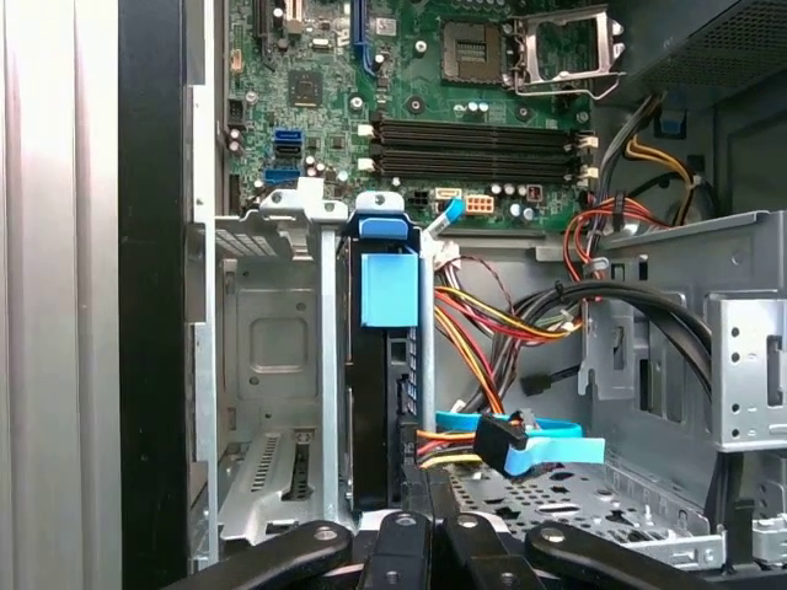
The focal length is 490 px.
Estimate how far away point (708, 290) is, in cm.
23.7
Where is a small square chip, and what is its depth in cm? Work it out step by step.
Position in the image: (304, 85)
Endpoints: (305, 71), (305, 106)
Size in the image = 106 − 71 = 35 px
Physical size ≈ 2.2 cm
Distance = focal length × physical size / size in the image = 490 × 2.2 / 35 = 30.8 cm
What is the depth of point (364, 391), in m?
0.177
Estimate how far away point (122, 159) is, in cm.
14.5
